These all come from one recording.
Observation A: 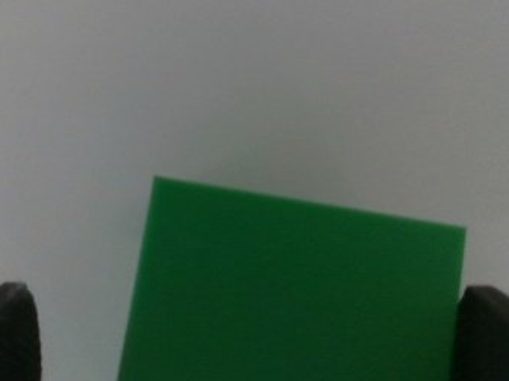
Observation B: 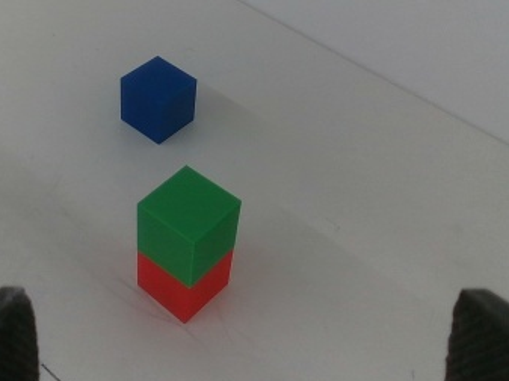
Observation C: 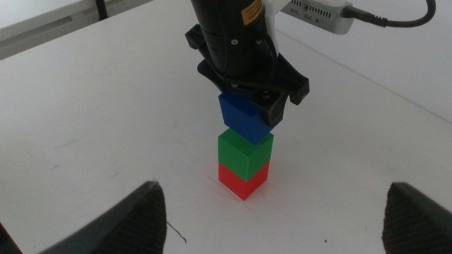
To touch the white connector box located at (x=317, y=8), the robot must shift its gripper 4.8 cm to the right, 4.4 cm up and 24.4 cm forward.
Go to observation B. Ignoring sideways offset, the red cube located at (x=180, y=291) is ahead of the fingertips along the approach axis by 31.3 cm.
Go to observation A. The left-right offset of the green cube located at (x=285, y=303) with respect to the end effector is 0.7 cm to the right.
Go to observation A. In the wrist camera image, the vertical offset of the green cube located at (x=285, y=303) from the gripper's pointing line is 1.0 cm up.
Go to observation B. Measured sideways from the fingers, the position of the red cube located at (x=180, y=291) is 2.7 cm to the left.
